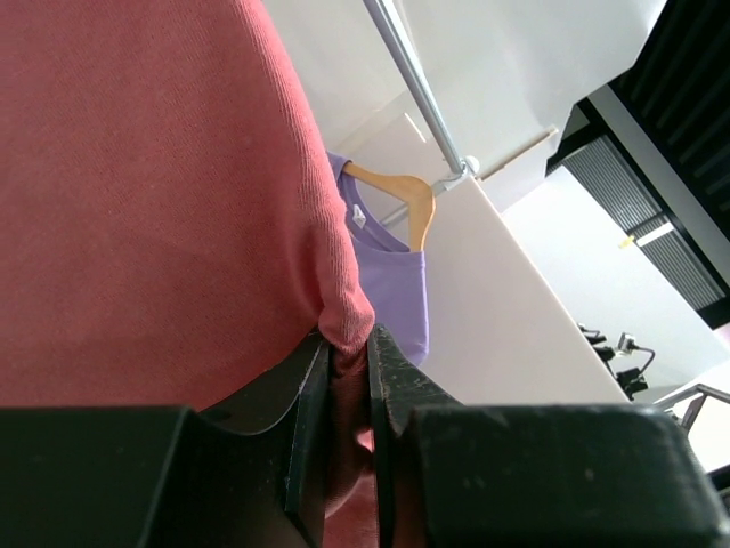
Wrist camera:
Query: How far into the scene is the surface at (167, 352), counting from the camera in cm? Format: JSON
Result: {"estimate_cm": 16.1}
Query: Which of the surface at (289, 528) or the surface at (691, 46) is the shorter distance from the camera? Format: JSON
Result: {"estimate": "surface at (289, 528)"}
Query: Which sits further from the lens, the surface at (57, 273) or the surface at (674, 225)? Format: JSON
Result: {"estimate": "surface at (674, 225)"}
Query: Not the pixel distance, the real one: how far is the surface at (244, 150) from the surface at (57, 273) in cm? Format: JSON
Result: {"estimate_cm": 8.2}
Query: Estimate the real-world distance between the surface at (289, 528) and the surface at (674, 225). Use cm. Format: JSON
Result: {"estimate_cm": 391.9}
